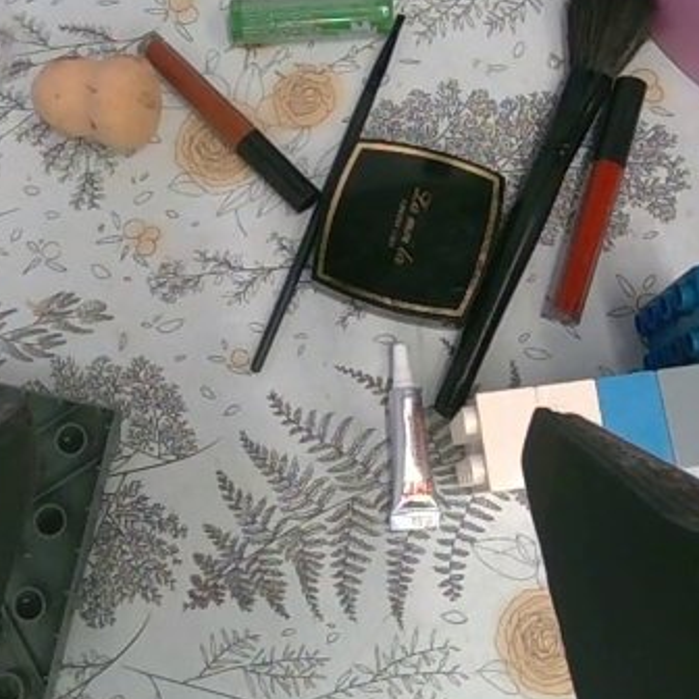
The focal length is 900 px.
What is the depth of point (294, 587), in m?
0.343
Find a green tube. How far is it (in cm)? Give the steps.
Position in the image: (346, 13)
Edges: (230, 24), (394, 9)
Apparent size = √((394 − 230)² + (24 − 9)²) = 165 px
Physical size ≈ 6.9 cm
Depth = focal length × physical size ÷ apparent size = 900 × 6.9 ÷ 165 = 37.6 cm
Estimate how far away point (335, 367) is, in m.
0.358
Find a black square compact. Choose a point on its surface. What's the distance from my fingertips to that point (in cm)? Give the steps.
Where the fingertips would meet: pixel (273, 432), depth ≈ 14.9 cm
Black square compact: pixel (415, 200), depth ≈ 34.9 cm
Ahead = object depth − fingertip depth = 34.9 − 14.9 = 20.0 cm
Right of the fingertips ≈ 5.2 cm
Down from the fingertips ≈ -6.5 cm
Distance = √(ahead² + right² + down²) = √(20.0² + 5.2² + (-6.5)²) = 21.7 cm
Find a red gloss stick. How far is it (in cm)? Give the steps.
Position in the image: (629, 90)
Edges: (563, 322), (633, 78)
Apparent size = √((633 − 563)² + (322 − 78)²) = 254 px
Physical size ≈ 10.4 cm
Depth = focal length × physical size ÷ apparent size = 900 × 10.4 ÷ 254 = 36.9 cm
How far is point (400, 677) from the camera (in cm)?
33.2
